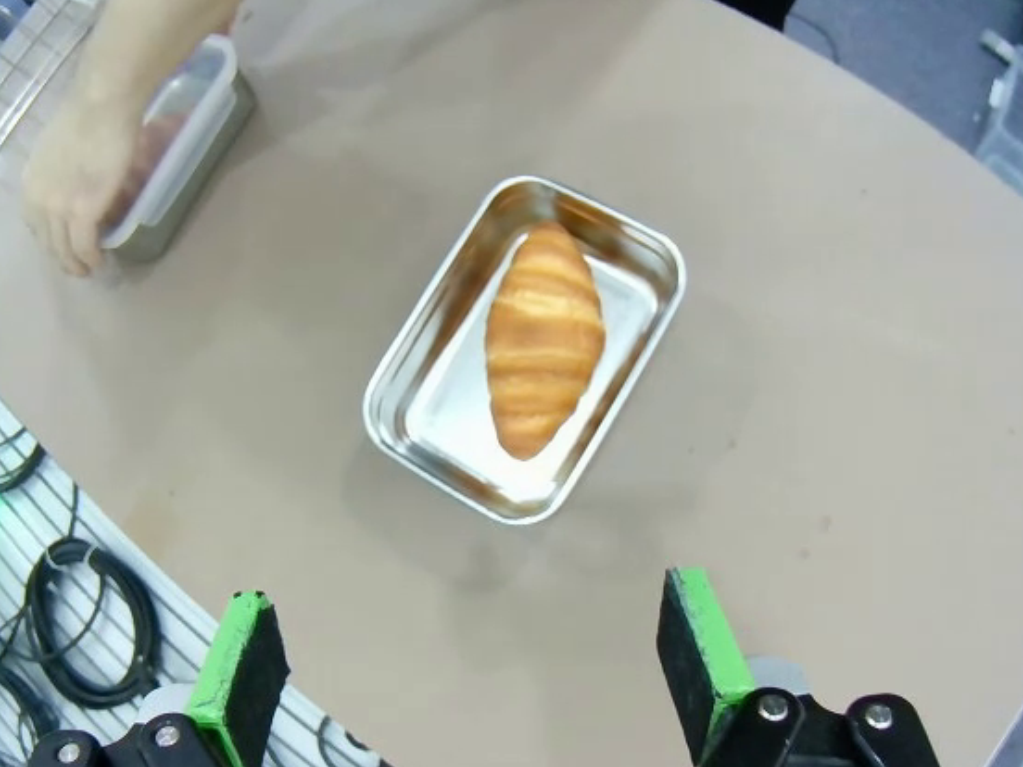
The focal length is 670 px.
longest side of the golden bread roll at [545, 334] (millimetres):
135
